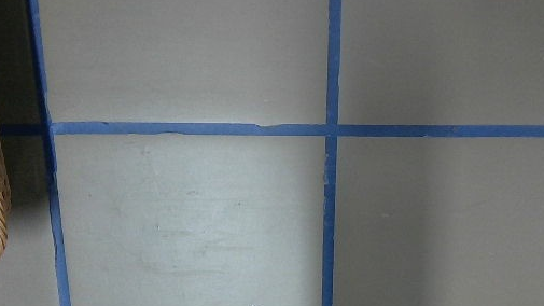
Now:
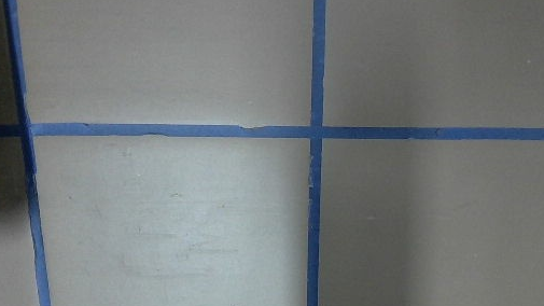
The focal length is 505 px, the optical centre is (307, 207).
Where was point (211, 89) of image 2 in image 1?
[228, 88]
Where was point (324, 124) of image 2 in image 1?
[340, 122]
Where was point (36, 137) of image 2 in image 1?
[56, 136]
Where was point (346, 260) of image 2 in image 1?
[361, 257]
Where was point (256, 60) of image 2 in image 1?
[273, 59]
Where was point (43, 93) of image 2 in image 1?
[64, 92]
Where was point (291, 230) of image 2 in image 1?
[306, 227]
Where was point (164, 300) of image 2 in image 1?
[181, 296]
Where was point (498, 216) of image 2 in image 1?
[513, 213]
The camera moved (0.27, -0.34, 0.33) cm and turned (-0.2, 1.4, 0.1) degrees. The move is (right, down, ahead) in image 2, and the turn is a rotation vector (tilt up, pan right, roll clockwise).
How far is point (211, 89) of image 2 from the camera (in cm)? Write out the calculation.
Same point in image 1: (228, 88)
Lens distortion: small
Corrected for the turn = (228, 88) rotated by (0.2, -1.4, -0.1) degrees = (215, 86)
Parallax in x = 215 − 211 = 4 px, too small to triangulate
Estimated depth ≈ 41.3 cm
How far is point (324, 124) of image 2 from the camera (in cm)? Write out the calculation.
Same point in image 1: (340, 122)
Lens distortion: small
Corrected for the turn = (340, 122) rotated by (0.2, -1.4, -0.1) degrees = (327, 120)
Parallax in y = 120 − 124 = -4 px, too small to triangulate
Estimated depth ≈ 42.0 cm
